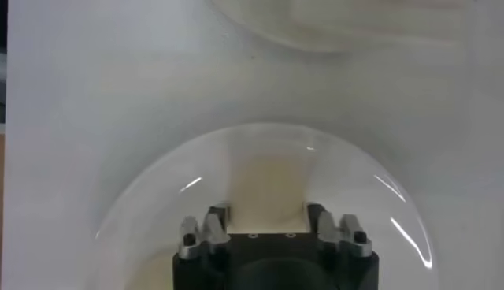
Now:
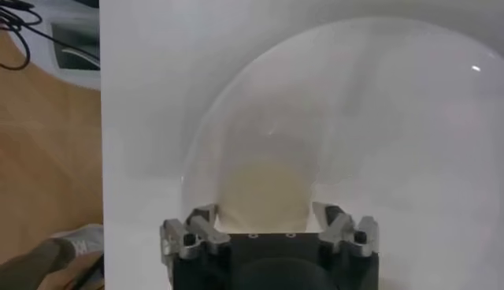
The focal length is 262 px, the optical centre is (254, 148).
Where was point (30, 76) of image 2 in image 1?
out of view
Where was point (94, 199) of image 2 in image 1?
hidden
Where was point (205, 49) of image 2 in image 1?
[114, 143]
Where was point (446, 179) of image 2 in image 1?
hidden
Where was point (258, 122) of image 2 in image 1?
[164, 212]
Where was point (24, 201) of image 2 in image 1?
out of view
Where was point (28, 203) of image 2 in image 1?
out of view
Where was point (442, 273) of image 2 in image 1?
out of view
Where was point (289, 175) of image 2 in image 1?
hidden
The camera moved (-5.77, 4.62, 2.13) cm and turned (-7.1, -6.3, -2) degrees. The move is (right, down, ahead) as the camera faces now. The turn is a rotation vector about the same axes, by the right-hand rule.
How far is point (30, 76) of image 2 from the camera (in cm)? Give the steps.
Match in image 1: out of view, so can't triangulate
Depth ~ 101.0 cm
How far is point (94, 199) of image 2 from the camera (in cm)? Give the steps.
Match in image 1: hidden, so can't triangulate
Depth ~ 107.3 cm
